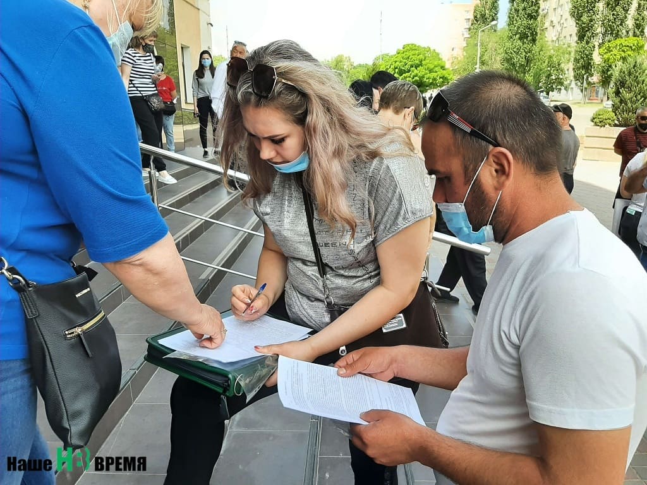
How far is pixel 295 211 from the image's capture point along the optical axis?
5.64 ft

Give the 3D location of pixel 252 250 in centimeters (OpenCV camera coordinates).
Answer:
(-88, 10, 618)

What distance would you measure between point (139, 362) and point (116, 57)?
2.02 metres

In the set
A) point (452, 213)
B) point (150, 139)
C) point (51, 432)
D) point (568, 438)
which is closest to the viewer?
point (568, 438)

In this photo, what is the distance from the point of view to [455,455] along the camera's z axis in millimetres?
1122

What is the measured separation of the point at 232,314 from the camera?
179cm

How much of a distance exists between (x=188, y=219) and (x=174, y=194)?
0.83 metres

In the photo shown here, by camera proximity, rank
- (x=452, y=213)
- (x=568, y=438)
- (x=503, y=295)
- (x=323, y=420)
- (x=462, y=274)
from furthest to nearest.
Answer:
(x=462, y=274)
(x=323, y=420)
(x=452, y=213)
(x=503, y=295)
(x=568, y=438)

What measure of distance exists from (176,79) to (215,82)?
531cm

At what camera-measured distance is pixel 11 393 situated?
1.04 metres

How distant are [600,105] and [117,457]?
38831 millimetres

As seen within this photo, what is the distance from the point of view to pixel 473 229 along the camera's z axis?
4.22ft

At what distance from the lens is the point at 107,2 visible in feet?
3.64

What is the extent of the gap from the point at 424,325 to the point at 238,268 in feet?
12.8

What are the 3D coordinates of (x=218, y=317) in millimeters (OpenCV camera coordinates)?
(-304, 218, 1451)

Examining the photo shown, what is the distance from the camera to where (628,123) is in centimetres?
1712

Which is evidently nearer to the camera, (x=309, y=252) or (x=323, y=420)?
(x=309, y=252)

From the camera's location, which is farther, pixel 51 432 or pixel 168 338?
pixel 51 432

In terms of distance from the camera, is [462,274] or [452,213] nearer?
[452,213]

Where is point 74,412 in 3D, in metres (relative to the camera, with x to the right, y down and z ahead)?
(-0.55, 0.37, 1.10)

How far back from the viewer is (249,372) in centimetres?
141

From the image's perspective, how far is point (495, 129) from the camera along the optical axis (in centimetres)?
112

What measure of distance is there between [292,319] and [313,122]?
0.71 meters
